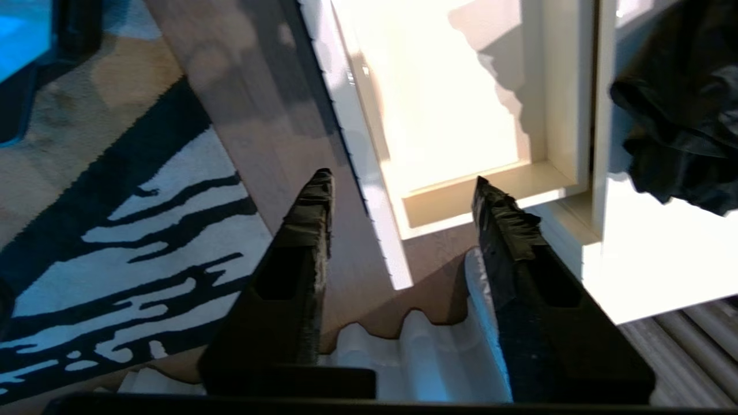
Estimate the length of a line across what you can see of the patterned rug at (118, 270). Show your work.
Real size ≈ 45.1 cm
Edge pixels: (56, 200), (189, 348)
Size in the image = sqrt((189 - 56)^2 + (348 - 200)^2) = 199 px
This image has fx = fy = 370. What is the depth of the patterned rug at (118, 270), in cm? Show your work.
Distance from the camera = focal length * real size / size in the image = 370 * 45.1 / 199 = 83.9 cm
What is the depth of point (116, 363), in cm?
94.8
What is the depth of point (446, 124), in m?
0.410
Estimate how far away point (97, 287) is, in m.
0.826
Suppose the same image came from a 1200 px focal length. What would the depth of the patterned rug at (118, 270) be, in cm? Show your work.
Distance from the camera = focal length * real size / size in the image = 1200 * 45.1 / 199 = 272.0 cm
